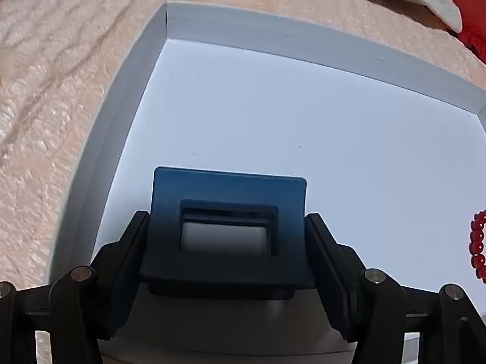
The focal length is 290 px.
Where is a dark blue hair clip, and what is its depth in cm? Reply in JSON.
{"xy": [230, 200], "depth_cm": 11.1}
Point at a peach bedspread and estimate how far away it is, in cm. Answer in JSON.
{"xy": [18, 172], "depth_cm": 12.6}
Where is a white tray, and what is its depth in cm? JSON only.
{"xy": [277, 26], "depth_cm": 19.8}
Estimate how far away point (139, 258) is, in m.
0.09
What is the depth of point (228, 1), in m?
0.26
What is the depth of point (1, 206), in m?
0.11
